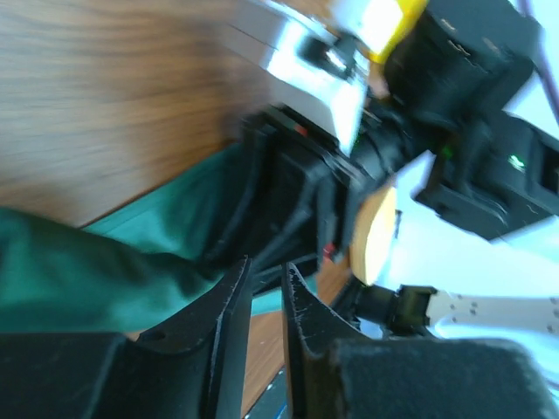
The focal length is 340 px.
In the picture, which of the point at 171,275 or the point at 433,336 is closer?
the point at 171,275

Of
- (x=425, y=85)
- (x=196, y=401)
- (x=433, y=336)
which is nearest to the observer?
(x=196, y=401)

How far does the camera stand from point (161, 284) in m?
0.195

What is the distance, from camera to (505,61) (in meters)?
0.166

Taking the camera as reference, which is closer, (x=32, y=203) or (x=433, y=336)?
(x=32, y=203)

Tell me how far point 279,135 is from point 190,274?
10.4 cm

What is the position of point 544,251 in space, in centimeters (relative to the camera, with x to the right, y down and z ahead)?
(19.1, 2.9, 24.7)

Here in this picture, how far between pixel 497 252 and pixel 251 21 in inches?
29.93

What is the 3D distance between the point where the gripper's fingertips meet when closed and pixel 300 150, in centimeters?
6.3

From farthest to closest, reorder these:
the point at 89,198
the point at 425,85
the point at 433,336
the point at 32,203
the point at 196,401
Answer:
the point at 433,336
the point at 425,85
the point at 89,198
the point at 32,203
the point at 196,401

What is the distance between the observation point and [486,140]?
21.8cm

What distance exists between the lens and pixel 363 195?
208 mm

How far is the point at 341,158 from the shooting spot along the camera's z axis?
0.177 metres

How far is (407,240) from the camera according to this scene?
82.2 centimetres

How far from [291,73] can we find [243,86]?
10.0 centimetres

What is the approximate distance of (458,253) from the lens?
76.6cm

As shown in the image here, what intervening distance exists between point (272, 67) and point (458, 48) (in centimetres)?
9.5

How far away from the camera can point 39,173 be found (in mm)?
136

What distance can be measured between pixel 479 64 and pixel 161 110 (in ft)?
0.540

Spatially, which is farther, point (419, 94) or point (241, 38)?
point (419, 94)

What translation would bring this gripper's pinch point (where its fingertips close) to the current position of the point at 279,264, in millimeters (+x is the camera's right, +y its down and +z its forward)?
(5, 9, 73)

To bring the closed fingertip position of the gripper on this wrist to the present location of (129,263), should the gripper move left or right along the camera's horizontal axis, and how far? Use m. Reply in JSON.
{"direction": "left", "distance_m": 0.074}

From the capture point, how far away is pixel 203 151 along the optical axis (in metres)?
0.214

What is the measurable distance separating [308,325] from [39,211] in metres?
0.125

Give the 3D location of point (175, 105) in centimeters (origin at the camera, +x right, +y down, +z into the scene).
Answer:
(-6.1, -5.9, 18.7)

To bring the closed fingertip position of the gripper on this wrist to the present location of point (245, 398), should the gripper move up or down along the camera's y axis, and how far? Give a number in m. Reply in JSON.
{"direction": "down", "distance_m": 0.162}

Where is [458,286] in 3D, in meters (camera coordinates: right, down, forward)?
(0.404, 0.174, 0.789)
